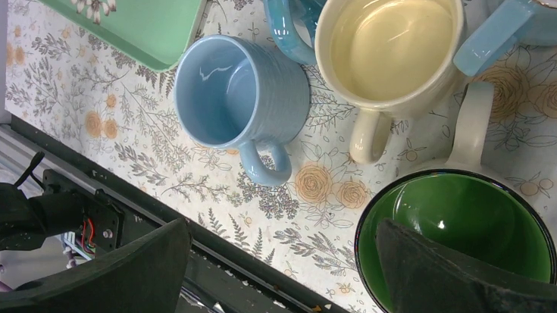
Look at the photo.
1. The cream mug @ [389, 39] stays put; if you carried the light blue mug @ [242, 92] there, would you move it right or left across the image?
right
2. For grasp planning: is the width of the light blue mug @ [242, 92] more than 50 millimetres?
yep
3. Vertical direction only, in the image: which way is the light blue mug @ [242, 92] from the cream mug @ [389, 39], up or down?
down
